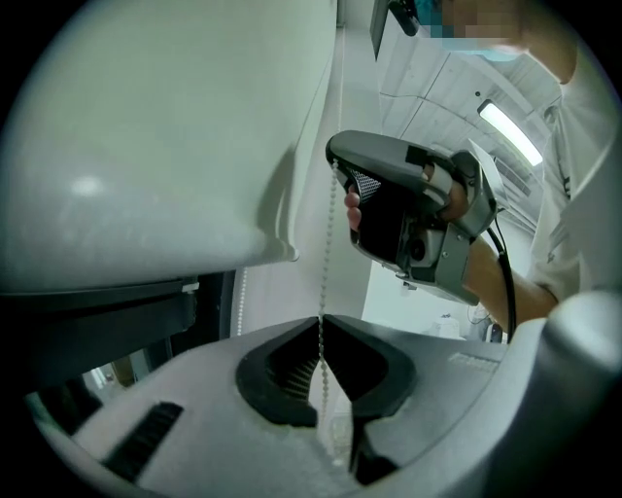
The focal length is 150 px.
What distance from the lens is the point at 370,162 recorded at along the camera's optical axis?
0.319 ft

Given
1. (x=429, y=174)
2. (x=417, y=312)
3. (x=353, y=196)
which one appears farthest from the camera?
(x=417, y=312)

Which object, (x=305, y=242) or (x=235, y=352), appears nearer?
(x=235, y=352)

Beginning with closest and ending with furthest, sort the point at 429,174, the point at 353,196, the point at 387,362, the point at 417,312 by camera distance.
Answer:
the point at 387,362 < the point at 429,174 < the point at 353,196 < the point at 417,312

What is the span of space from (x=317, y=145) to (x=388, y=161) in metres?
0.22

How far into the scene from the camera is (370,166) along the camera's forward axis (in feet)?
0.33

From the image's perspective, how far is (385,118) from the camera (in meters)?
1.19

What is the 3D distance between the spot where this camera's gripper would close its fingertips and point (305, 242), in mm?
143

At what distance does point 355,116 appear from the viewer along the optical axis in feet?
0.82

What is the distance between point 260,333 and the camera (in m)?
0.08

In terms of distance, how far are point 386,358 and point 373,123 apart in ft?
1.26

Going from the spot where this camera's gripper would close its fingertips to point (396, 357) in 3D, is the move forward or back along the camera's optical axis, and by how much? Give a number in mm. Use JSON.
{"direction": "back", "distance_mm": 59}

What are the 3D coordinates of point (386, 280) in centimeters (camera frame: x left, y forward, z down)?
(-87.7, 163.5, 39.6)

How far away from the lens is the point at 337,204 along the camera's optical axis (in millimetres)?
237

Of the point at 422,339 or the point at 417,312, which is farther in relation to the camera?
the point at 417,312

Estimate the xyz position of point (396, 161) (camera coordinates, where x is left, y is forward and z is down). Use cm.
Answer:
(-5.9, 8.8, -6.1)

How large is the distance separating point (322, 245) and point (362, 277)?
83 mm

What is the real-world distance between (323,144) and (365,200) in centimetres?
20.1

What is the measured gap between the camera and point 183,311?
172 mm

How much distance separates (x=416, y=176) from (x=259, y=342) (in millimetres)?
145

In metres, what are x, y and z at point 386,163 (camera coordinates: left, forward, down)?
(-0.053, 0.091, -0.061)

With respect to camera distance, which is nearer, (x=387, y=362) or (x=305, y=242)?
(x=387, y=362)

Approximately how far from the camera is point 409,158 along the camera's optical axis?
8.6 centimetres

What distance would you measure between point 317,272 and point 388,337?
16.7 cm

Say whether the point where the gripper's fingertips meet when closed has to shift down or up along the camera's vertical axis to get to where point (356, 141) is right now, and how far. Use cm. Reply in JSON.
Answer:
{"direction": "up", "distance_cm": 13.7}

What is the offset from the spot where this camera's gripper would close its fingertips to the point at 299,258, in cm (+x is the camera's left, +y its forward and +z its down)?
(3.0, 12.7, -3.6)

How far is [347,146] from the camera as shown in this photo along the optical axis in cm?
10.0
